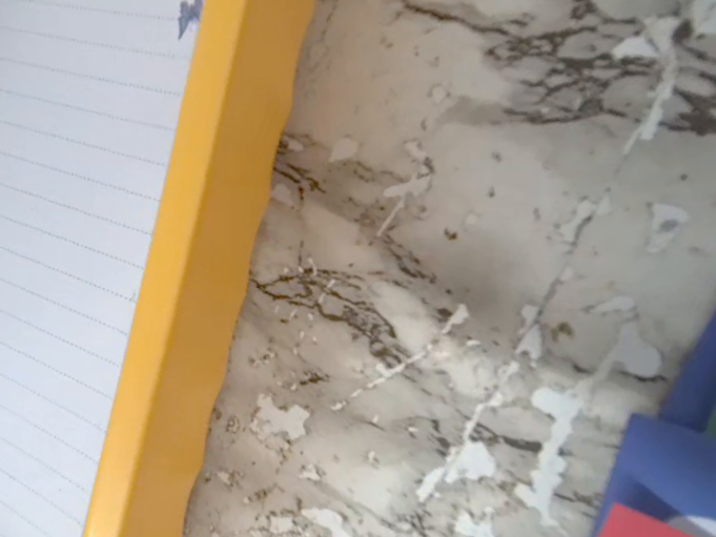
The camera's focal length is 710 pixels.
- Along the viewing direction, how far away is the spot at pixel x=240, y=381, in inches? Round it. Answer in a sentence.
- In camera coordinates, the spot at pixel x=240, y=381 has a depth of 8in.
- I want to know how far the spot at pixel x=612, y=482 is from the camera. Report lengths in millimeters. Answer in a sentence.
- In this image, the depth of the spot at pixel x=612, y=482 is roughly 169mm.
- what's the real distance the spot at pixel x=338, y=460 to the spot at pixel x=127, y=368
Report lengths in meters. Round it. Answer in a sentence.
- distance from the spot at pixel x=338, y=460 to the spot at pixel x=127, y=368 is roughly 0.08m
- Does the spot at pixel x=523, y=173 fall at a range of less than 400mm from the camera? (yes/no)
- yes
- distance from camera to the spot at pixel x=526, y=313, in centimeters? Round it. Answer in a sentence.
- The spot at pixel x=526, y=313 appears at a camera distance of 18cm.
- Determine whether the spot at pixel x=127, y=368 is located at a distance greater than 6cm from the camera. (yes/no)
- yes
